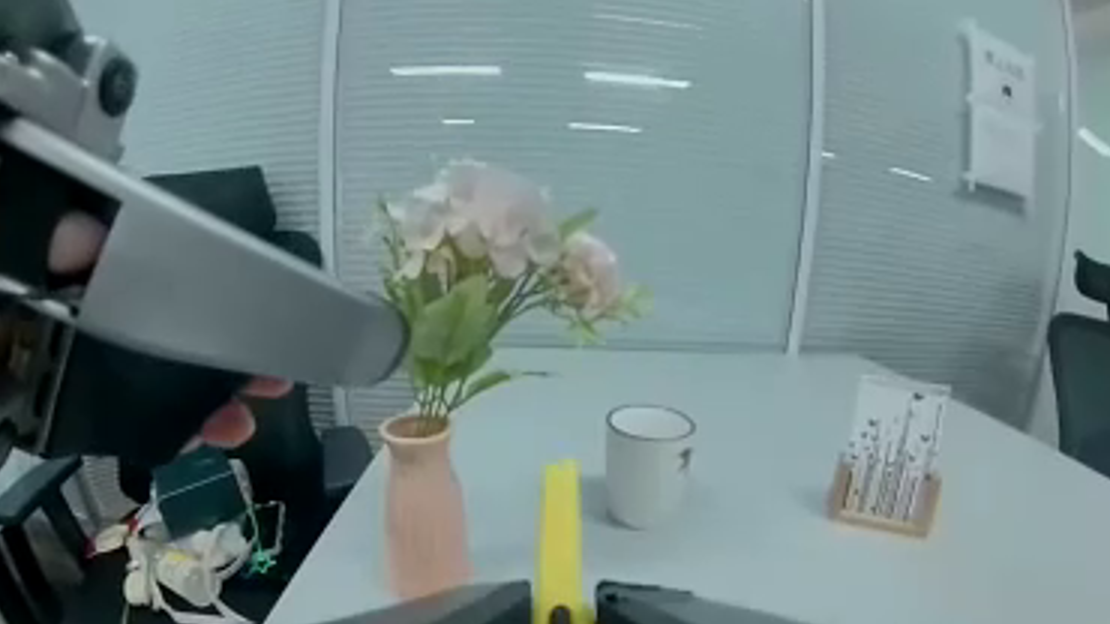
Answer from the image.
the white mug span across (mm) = 69
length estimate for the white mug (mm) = 111
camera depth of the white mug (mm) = 358
